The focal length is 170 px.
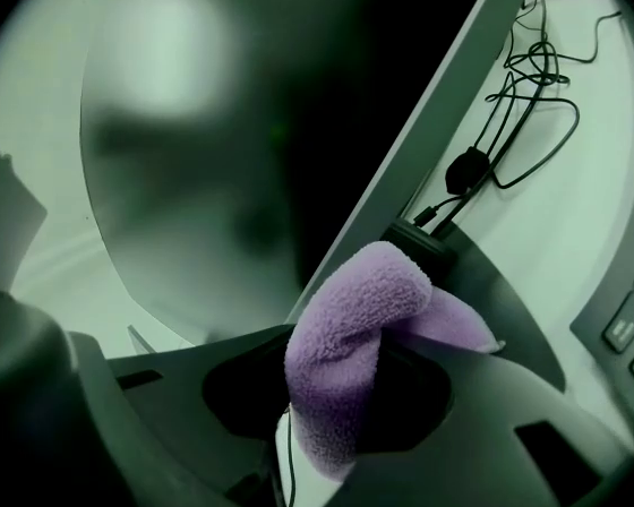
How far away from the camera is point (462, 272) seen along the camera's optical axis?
0.12m

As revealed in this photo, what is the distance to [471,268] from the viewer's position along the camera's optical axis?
11.5cm

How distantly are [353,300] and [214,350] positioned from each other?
61 millimetres

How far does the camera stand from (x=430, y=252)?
0.448 ft

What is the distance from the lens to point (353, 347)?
6.7 cm

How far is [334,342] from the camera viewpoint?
0.214ft

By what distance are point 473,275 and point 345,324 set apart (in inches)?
4.99

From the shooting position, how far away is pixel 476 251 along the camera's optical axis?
0.12 meters

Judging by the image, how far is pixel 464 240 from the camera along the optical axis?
13.3 centimetres

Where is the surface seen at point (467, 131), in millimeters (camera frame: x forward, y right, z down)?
(173, 236, -188)

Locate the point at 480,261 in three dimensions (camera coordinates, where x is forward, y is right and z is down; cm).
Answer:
(10.8, 13.5, 1.0)

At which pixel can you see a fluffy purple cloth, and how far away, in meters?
[352, 349], 0.067 meters

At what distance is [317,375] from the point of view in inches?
2.58
